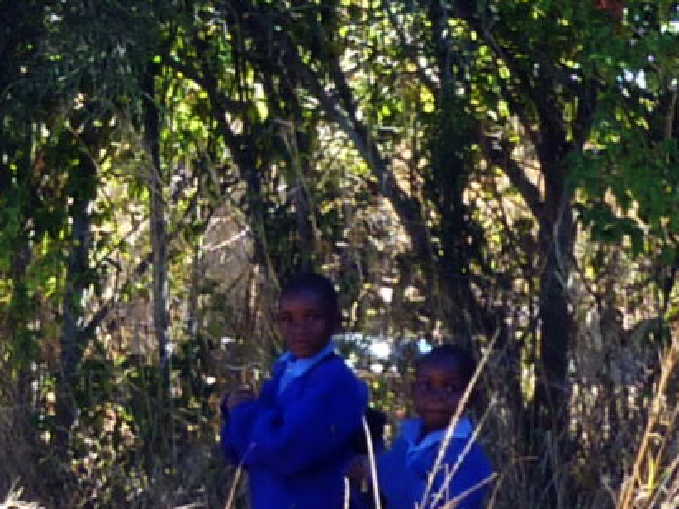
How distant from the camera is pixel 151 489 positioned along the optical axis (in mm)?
15243

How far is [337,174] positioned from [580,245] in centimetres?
108

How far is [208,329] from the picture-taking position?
51.4 feet

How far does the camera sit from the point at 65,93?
1388 cm

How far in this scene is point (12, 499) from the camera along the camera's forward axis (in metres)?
8.86

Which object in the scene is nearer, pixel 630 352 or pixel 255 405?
pixel 255 405

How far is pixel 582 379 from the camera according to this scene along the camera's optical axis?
574 inches

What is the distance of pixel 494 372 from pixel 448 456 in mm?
4773

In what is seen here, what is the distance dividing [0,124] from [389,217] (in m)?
1.66

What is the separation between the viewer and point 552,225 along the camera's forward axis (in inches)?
592

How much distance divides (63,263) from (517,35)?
2.08m

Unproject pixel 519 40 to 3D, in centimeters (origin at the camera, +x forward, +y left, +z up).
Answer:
(1444, -62, 74)

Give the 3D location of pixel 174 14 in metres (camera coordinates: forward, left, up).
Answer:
(14.23, 0.56, 0.82)

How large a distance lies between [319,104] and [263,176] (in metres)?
0.37

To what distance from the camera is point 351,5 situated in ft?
49.7

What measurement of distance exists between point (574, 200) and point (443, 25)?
0.77 metres

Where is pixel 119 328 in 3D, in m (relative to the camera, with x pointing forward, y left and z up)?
(15.89, 0.84, -0.28)

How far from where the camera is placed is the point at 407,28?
15093 mm

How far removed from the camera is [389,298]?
1542 centimetres

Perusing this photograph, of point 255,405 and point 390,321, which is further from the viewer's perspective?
point 390,321
